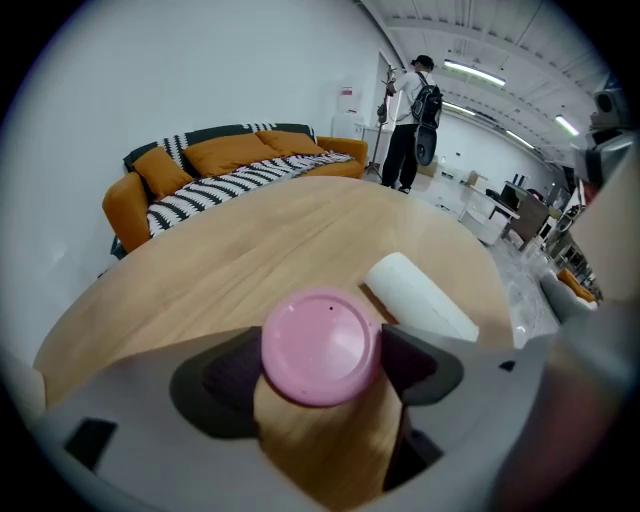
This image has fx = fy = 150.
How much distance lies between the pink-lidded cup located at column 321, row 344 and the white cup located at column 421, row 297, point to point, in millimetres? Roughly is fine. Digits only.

86

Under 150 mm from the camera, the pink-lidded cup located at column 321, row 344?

Yes

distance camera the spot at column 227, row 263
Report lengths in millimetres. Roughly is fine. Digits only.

152

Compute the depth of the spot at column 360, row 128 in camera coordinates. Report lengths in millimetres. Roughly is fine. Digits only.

1621

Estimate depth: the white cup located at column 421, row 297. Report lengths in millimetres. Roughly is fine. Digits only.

106

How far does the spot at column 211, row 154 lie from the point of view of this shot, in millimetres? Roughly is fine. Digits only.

614

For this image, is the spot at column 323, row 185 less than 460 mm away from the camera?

Yes

